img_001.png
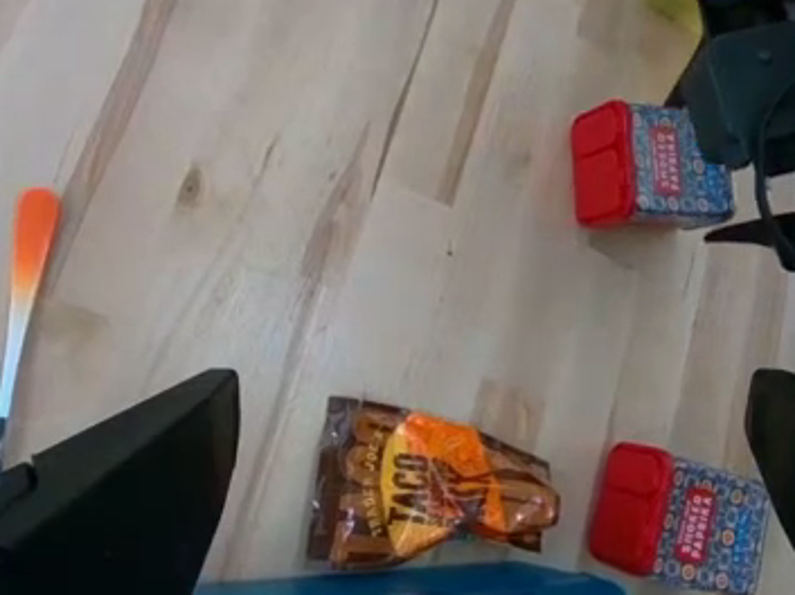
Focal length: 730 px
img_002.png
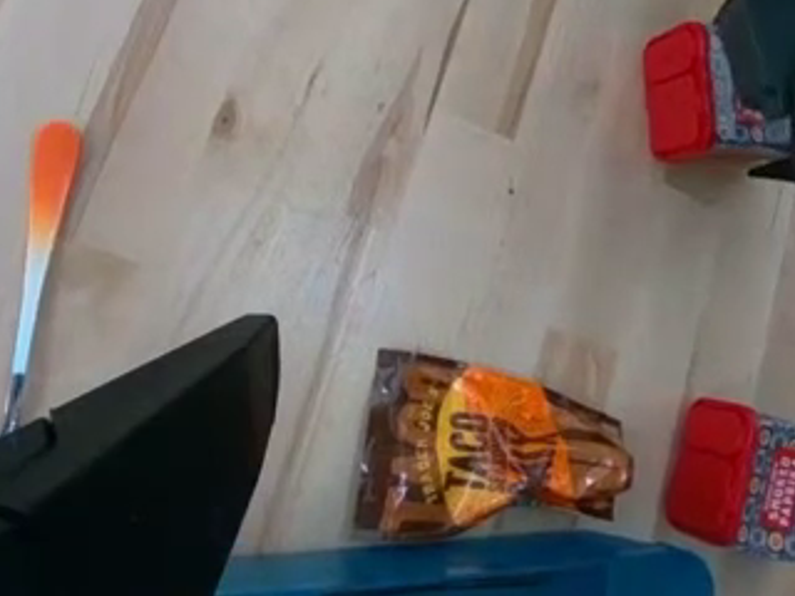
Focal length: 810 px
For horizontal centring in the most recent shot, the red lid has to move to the left.
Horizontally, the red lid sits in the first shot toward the right.
